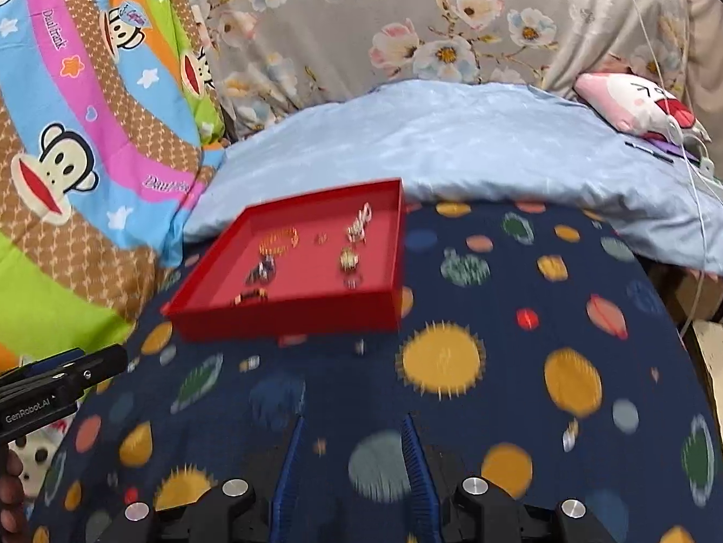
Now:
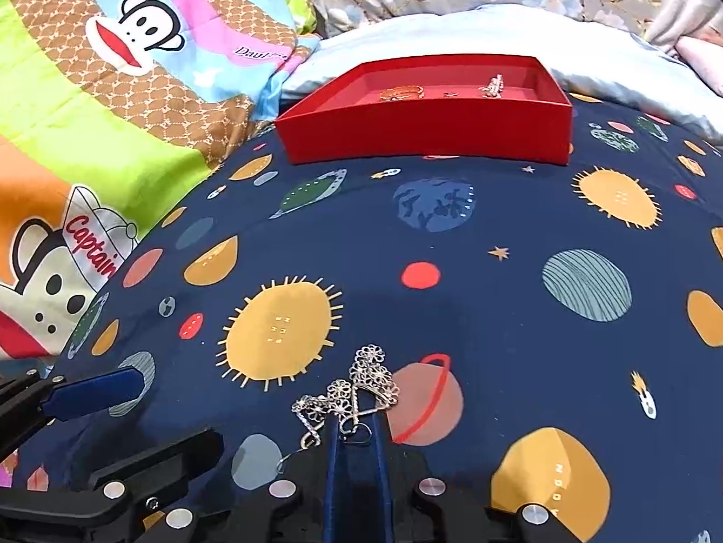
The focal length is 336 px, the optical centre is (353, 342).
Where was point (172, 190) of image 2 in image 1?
hidden
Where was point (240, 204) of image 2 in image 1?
[150, 386]
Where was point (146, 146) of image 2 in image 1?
[73, 310]
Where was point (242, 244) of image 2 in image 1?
[154, 433]
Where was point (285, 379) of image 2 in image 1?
hidden
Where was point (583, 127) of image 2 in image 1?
[435, 262]
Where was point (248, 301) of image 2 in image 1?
[164, 485]
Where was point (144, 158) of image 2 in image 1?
[72, 326]
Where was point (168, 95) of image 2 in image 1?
[86, 248]
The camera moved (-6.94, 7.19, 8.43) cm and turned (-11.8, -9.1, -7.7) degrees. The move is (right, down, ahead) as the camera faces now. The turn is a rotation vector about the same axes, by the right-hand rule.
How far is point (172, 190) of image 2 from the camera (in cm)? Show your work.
Same point in image 1: hidden, so can't triangulate
Depth by eye ≈ 33.1 cm
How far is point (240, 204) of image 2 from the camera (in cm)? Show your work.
Same point in image 1: (150, 386)
Lens distortion: too large to triangulate
Depth by eye ≈ 26.3 cm
